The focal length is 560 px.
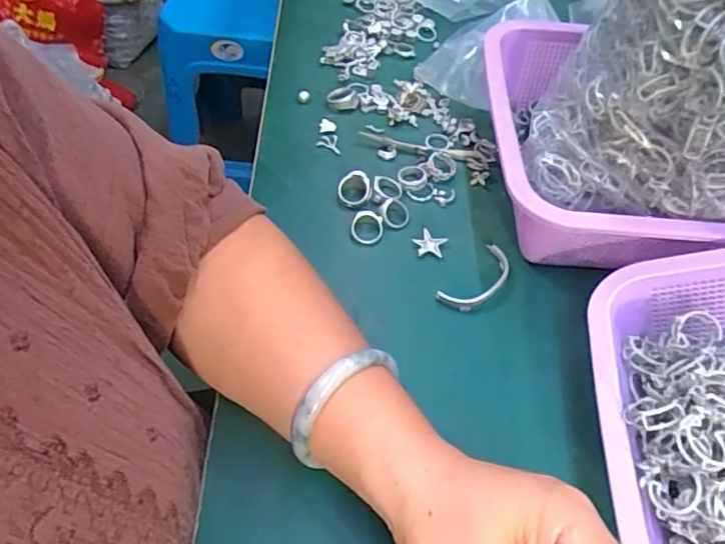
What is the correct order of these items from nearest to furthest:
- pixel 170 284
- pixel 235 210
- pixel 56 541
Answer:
pixel 56 541 → pixel 170 284 → pixel 235 210

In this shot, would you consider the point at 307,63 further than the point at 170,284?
Yes

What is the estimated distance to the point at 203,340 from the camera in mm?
295

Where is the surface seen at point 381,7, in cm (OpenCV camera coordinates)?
(1.9, -27.7, 58.7)

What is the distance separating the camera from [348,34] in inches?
21.43

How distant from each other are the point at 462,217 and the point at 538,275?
7.3 cm

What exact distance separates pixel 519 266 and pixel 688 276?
4.32 inches

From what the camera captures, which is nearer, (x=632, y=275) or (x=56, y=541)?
(x=56, y=541)

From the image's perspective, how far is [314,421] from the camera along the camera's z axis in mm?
265

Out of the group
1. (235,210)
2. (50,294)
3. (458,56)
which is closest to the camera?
(50,294)

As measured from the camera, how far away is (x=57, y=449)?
0.617 ft

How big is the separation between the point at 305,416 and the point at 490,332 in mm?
158

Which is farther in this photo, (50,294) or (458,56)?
(458,56)

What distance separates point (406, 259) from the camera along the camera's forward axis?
401 mm

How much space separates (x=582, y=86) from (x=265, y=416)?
0.918 feet

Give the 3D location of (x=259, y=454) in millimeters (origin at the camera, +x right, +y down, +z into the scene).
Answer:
(-56, 100, 308)

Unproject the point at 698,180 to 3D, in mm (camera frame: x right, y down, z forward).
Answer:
(186, -51, 311)

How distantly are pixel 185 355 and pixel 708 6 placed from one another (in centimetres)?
31.7

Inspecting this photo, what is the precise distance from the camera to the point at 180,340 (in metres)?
0.306

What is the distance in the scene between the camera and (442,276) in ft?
1.290

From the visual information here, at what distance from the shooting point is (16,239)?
197mm

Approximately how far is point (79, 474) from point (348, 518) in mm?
146

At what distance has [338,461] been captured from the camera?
26.3cm
